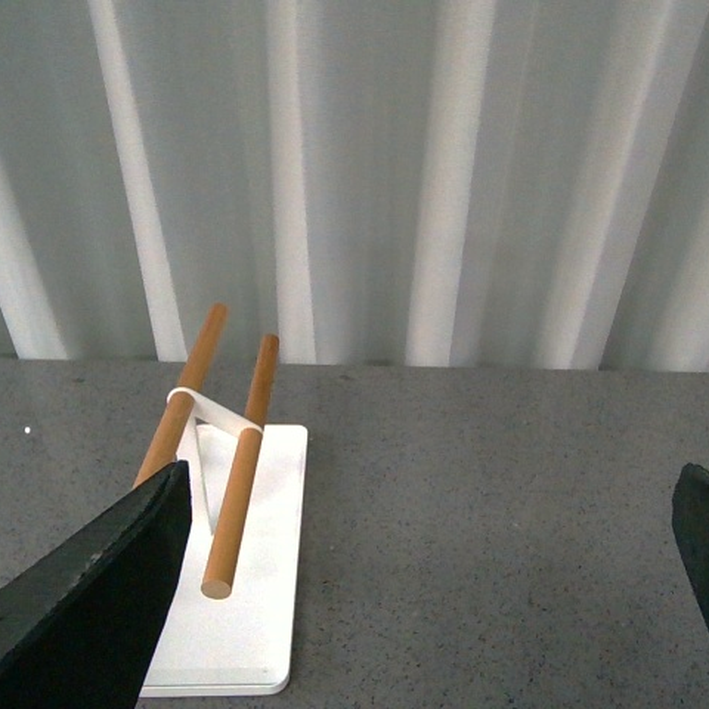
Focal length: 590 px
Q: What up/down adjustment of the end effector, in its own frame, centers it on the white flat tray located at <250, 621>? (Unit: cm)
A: down 27.2 centimetres
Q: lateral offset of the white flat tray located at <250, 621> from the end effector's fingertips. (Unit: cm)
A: left 9.0 centimetres
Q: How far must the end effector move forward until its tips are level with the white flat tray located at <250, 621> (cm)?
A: 17.4 centimetres
